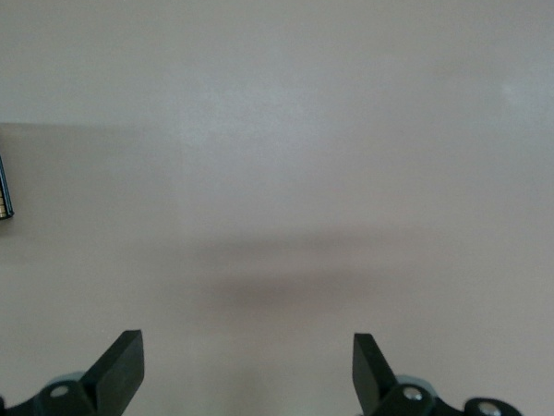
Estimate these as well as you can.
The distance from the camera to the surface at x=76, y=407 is 0.099 m.
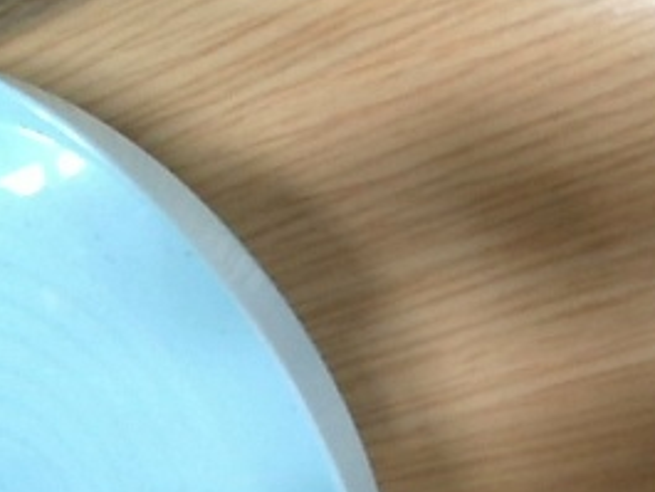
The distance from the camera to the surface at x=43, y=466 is 0.194 m.
